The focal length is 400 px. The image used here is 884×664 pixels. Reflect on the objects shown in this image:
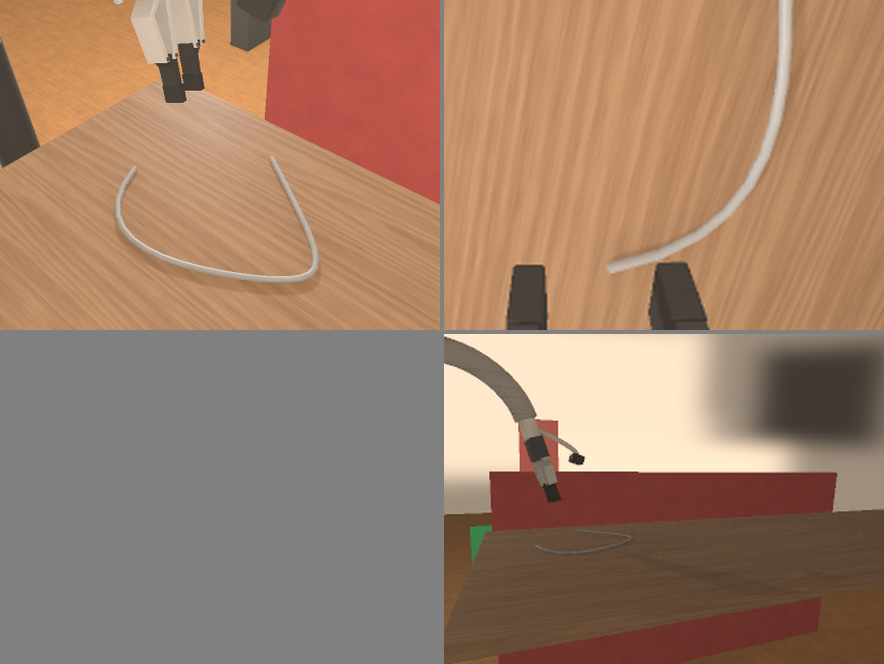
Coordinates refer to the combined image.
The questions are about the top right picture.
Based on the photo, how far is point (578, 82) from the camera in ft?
0.687

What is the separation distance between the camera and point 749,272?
0.297 metres

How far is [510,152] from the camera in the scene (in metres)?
0.203

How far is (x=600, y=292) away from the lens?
25.2 centimetres

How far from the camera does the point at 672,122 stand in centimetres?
24.0

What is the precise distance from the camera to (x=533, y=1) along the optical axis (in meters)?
0.189
